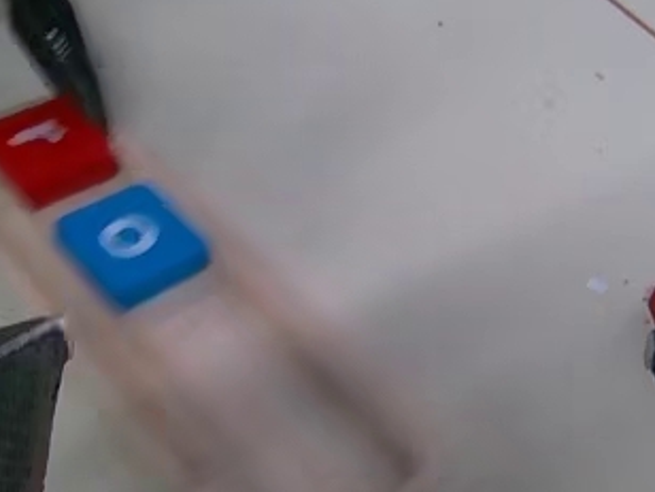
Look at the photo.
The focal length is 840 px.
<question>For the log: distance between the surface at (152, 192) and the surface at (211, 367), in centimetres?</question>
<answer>roughly 5.6 cm</answer>
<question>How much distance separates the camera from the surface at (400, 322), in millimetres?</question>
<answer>Roughly 228 mm.</answer>
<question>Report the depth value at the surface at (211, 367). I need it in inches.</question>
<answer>8.5 in or so.</answer>
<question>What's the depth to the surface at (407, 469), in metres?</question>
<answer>That's 0.201 m.</answer>
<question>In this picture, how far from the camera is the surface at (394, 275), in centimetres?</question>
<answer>Approximately 23.8 cm.</answer>
